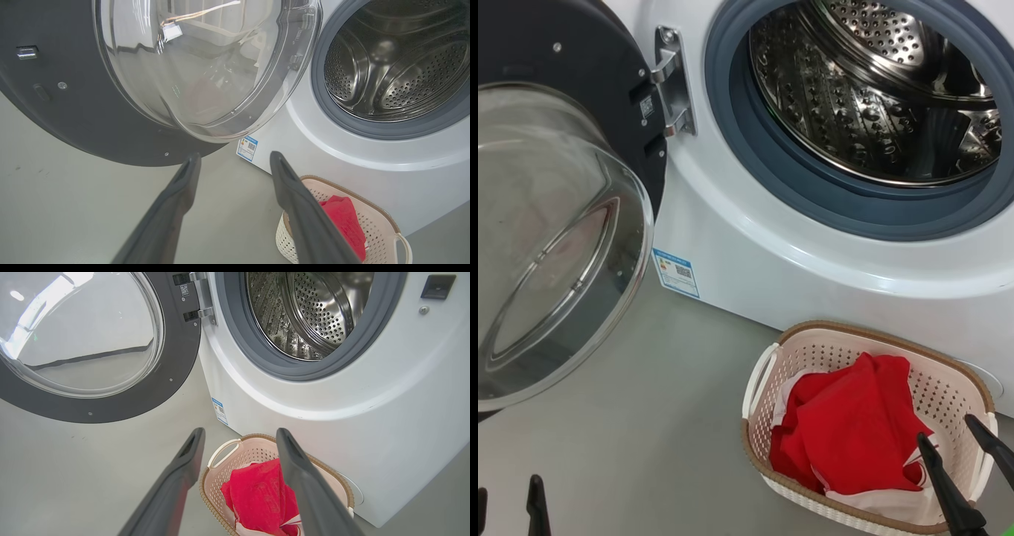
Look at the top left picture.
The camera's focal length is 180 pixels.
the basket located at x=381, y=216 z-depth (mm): 498
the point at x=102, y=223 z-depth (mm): 513
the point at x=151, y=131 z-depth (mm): 285
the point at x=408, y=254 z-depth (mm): 407
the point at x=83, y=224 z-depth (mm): 499
